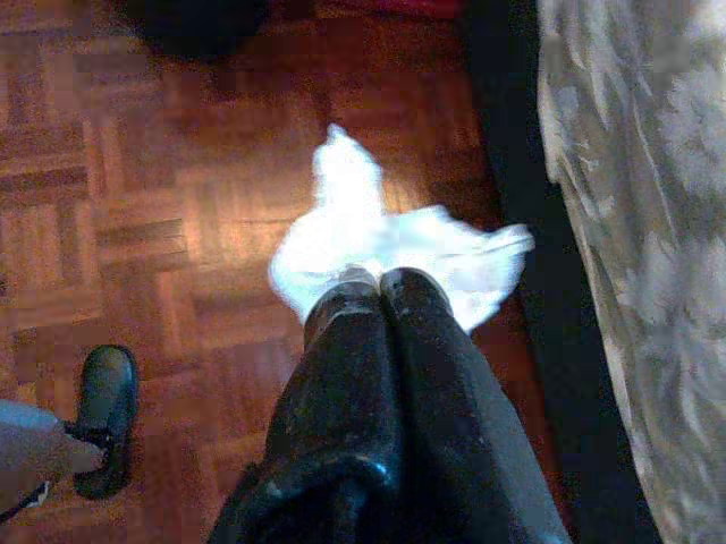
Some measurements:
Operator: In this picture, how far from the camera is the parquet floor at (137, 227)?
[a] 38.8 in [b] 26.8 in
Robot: [b] 26.8 in
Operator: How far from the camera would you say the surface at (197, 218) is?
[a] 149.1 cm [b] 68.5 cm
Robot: [b] 68.5 cm
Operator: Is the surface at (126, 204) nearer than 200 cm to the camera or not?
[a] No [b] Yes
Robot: [b] Yes
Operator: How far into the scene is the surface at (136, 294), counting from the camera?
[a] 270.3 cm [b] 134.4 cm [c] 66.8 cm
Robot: [c] 66.8 cm
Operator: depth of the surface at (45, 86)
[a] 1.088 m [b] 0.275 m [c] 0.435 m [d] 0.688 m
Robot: [d] 0.688 m
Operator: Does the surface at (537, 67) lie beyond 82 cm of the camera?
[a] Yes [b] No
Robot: [b] No
